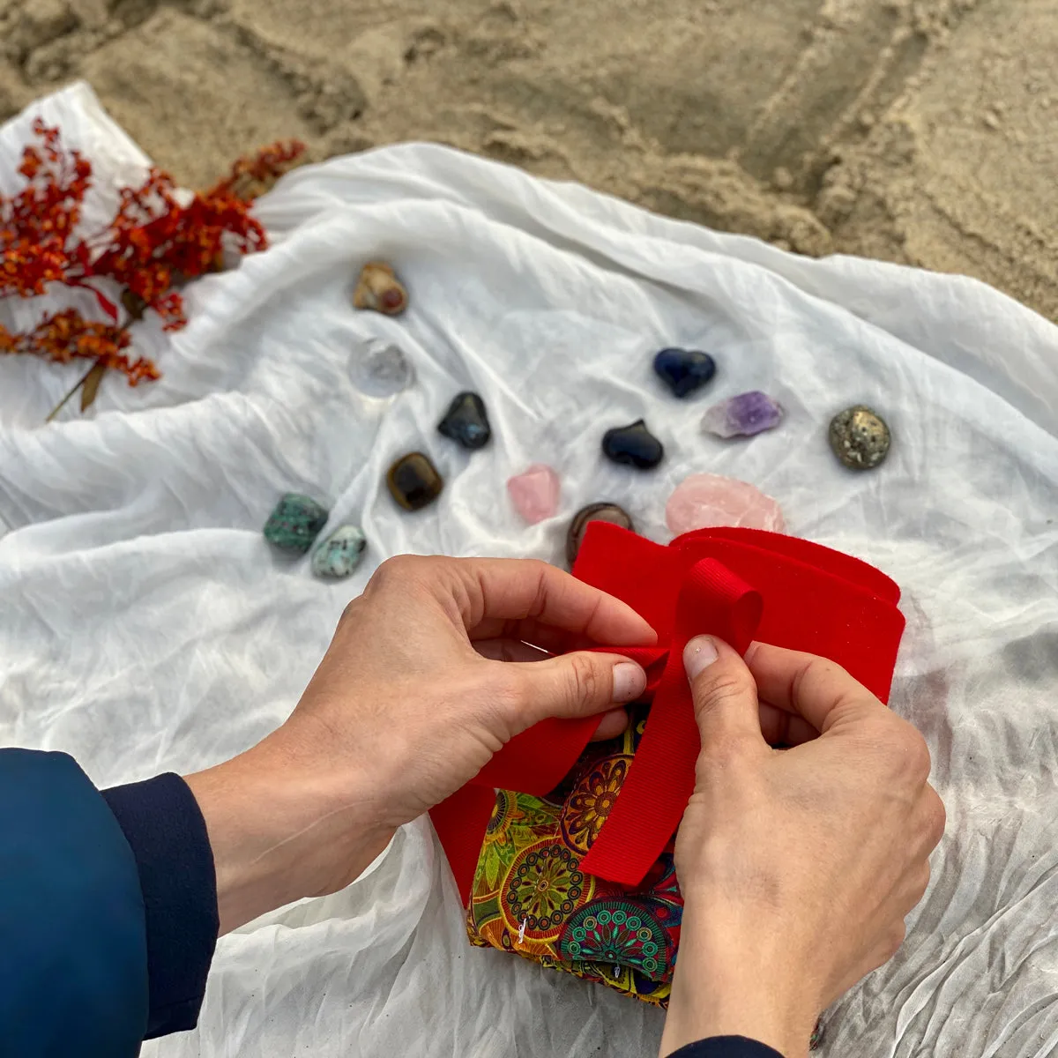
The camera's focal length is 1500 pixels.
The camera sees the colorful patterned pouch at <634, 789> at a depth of 55.3 centimeters.
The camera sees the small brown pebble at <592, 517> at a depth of 65.5 centimeters.
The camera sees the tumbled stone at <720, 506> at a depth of 64.6 centimeters.
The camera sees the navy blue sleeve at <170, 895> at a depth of 50.0 centimeters.
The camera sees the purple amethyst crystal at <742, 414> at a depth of 66.4 centimeters.
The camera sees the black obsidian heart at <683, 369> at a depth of 67.6 centimeters.
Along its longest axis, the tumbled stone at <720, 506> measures 5.0 centimeters.
